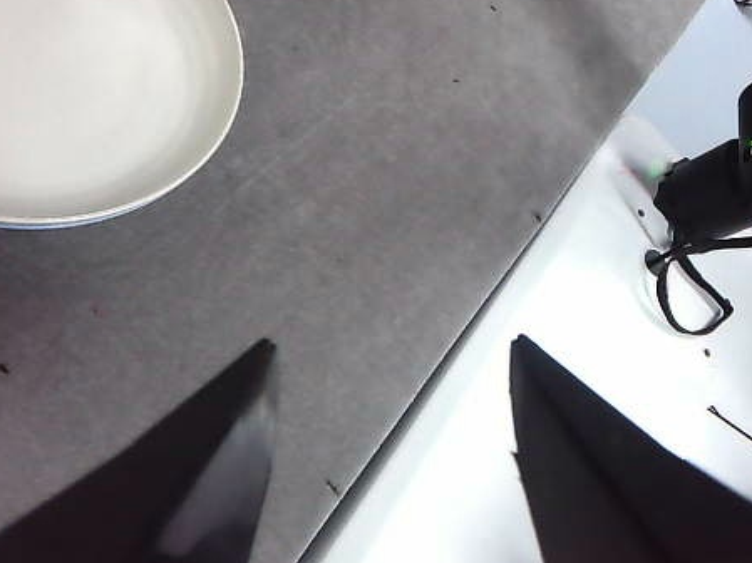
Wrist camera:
Input: Is the white plate near x=15, y=44 at a distance of less than 20 cm from the tips of the gripper fingers? True or false?
Output: false
